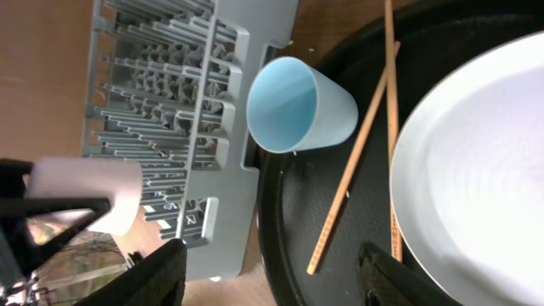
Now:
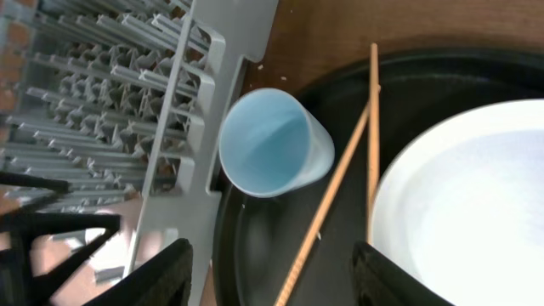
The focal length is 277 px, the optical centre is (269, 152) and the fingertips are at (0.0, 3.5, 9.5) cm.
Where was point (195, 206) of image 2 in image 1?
[233, 179]
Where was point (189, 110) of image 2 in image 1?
[224, 97]
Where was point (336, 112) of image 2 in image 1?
[359, 77]
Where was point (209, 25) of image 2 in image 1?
[233, 22]
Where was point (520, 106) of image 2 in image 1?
out of view
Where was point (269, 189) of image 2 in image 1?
[289, 146]
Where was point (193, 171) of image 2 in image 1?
[228, 149]
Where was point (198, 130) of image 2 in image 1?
[230, 114]
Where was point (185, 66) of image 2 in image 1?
[214, 60]
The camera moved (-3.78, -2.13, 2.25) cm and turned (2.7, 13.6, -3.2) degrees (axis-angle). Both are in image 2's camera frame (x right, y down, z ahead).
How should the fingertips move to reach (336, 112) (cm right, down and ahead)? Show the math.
In image 1: (359, 77)
Lens distortion: small
Without the rotation = (359, 77) rotated by (-2.7, -13.6, 3.2) degrees = (293, 97)
Shift in x = 293 − 336 = -43 px
Pixels from centre = 293 − 269 = 24 px
Depth = (focal length × move right − pixels from centre × move ahead) / shift = (277 × (-3.78) − 24 × 2.25) / (-43) = (-1047.06 − 54) / (-43) = -1101.06 / (-43) = 25.6 cm
Right of the camera = (x − centre x) × depth / focal length = (336 − 269) × 25.6 / 277 = 6.2 cm
Down from the camera = (y − centre y) × depth / focal length = (112 − 152) × 25.6 / 277 = -3.7 cm
From the fingertips = (right, down, depth) − fingertips = (6.2, -3.7, 25.6) − (0.0, 3.5, 9.5) = (6.2, -7.2, 16.1) cm
Between the fingers? no
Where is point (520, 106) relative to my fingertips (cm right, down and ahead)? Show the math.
In image 1: out of view, so can't triangulate
Depth ≈ 17.7 cm
Right of the camera ≈ 16.3 cm
Down from the camera ≈ -2.9 cm
From the fingertips = (right, down, depth) − fingertips = (16.3, -2.9, 17.7) − (0.0, 3.5, 9.5) = (16.3, -6.4, 8.2) cm
Between the fingers? no
